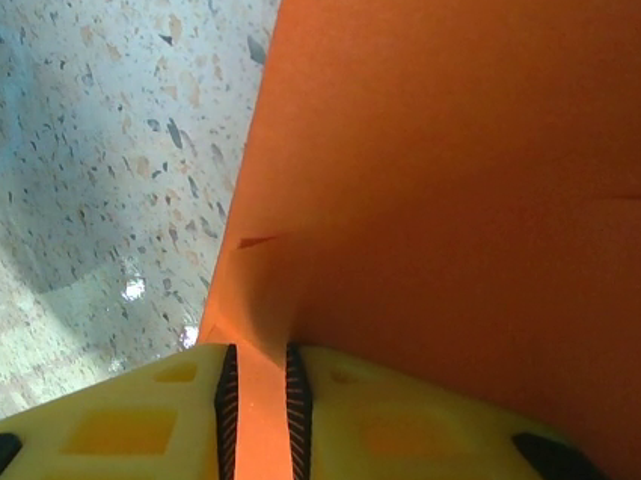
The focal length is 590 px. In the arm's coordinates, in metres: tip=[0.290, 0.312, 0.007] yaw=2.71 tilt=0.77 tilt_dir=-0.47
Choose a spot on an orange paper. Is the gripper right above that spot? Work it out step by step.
Orange paper: at (486, 195)
Going straight down, the gripper lands at: (267, 369)
Error right in the image ≈ 0.029 m
Error up in the image ≈ 0.043 m
Image right, in the arm's axes = (cos(yaw), sin(yaw)) = (cos(2.71), sin(2.71)) = (-0.908, 0.418)
Image up, in the arm's axes = (-sin(yaw), cos(yaw)) = (-0.418, -0.908)
Move = error right × image right + error up × image up = 0.029 × (-0.908, 0.418) + 0.043 × (-0.418, -0.908) = (-0.044, -0.027) m
Goal = tip + move = (0.290, 0.312) + (-0.044, -0.027) = (0.246, 0.285) m
Distance to move = √((-0.044)² + (-0.027)²) = 0.052 m
Lined up (within 0.02 m)? 0.052 ≥ 0.02, so no
